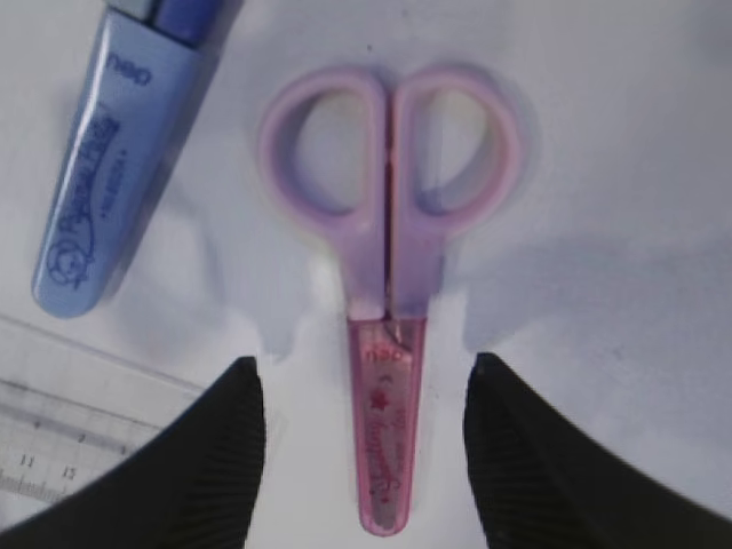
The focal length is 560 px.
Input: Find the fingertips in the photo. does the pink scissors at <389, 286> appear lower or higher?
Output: higher
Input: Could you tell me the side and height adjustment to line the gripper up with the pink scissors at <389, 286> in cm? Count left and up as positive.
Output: -0.6, 1.4
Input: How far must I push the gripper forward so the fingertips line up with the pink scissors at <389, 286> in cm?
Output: 1.3
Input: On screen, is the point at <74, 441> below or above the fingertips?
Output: below
